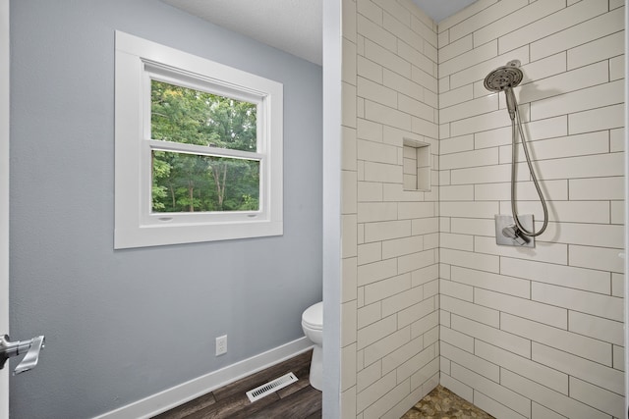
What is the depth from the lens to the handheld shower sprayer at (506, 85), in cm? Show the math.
Opposite edges: (512, 60), (511, 120)
True span across the line of sight ≈ 24.7 cm
Apparent span = √((512 − 511)² + (120 − 60)²) = 60 px
Focal length ≈ 260 px
Distance = focal length × true span ÷ apparent span = 260 × 24.7 ÷ 60 = 107.0 cm
